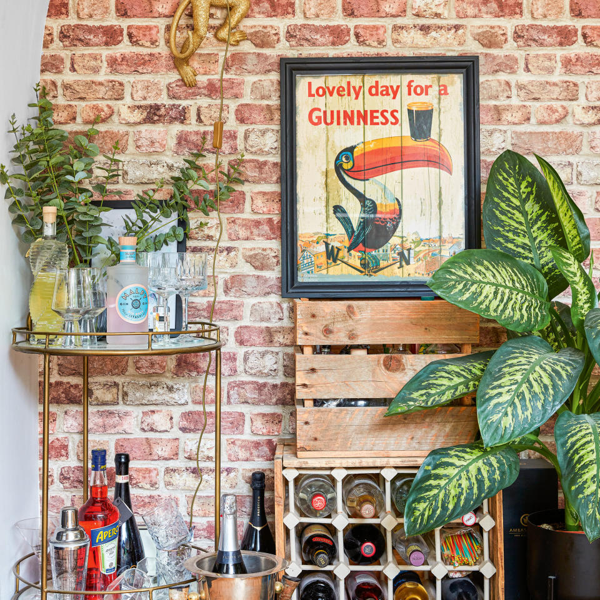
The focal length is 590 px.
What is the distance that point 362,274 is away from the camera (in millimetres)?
1652

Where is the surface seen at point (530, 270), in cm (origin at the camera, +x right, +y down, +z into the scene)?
(50, -6, 127)

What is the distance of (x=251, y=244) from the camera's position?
167 centimetres

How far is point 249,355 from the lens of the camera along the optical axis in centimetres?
167

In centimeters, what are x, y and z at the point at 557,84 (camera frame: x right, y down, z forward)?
(72, -60, 166)

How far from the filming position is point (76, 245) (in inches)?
61.2

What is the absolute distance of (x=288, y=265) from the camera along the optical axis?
1.65 m

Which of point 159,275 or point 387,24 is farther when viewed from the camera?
point 387,24

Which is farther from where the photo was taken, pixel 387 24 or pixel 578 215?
pixel 387 24

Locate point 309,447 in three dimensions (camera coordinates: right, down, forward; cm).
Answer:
(2, 36, 142)

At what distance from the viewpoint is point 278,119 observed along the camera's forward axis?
1666 mm

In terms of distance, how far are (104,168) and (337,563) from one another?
3.94 ft

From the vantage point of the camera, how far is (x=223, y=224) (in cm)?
167

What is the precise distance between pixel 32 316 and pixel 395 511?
3.29 feet

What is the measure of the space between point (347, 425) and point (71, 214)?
2.88ft

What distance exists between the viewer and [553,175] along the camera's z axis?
1.33 metres

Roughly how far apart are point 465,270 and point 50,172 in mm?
1028

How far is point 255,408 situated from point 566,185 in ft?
3.54

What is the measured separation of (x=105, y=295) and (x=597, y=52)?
148 cm

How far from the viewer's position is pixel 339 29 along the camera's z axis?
166 cm
